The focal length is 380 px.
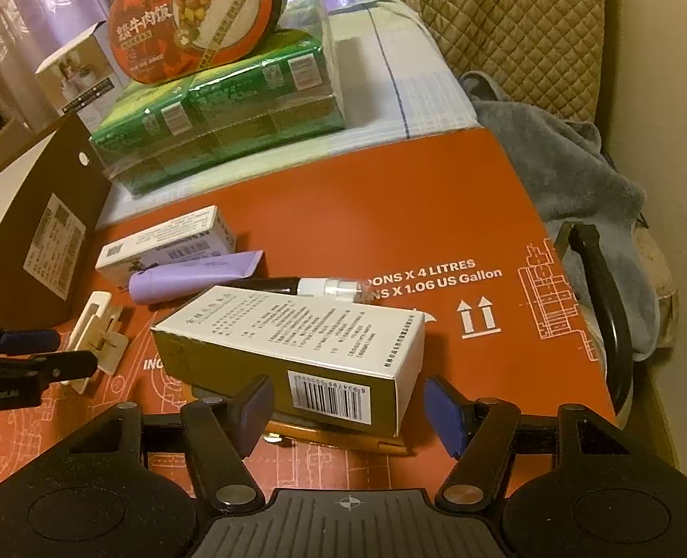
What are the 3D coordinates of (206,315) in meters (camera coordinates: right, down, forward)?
(-0.077, 0.020, 0.209)

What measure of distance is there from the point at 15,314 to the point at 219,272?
0.826 feet

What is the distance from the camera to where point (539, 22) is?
1.758 ft

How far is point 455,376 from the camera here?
205 mm

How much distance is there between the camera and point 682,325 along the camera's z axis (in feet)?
1.90

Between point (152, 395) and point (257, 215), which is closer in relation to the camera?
point (152, 395)

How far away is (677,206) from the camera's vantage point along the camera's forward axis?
1.771 ft

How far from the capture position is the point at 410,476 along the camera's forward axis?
0.18 m

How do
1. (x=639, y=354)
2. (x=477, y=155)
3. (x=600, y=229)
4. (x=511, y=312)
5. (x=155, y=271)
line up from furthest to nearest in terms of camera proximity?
1. (x=600, y=229)
2. (x=639, y=354)
3. (x=477, y=155)
4. (x=155, y=271)
5. (x=511, y=312)

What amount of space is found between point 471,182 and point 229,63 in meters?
0.25

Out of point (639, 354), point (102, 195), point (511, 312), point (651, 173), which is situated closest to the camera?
point (511, 312)

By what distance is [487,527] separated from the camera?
0.05 meters

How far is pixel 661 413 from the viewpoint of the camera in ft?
2.17

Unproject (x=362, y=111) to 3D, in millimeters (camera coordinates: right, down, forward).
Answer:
(20, -175, 378)

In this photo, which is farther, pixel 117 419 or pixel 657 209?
pixel 657 209

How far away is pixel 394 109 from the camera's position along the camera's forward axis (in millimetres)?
368

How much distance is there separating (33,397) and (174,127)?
0.914ft

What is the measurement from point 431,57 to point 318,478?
0.47 meters

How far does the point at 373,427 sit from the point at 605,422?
4.47 inches

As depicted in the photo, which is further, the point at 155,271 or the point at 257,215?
the point at 257,215

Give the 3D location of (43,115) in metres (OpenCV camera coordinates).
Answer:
(-1.493, -0.826, 1.367)

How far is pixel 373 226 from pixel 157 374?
19.5 centimetres

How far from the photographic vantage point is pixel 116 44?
31.9cm
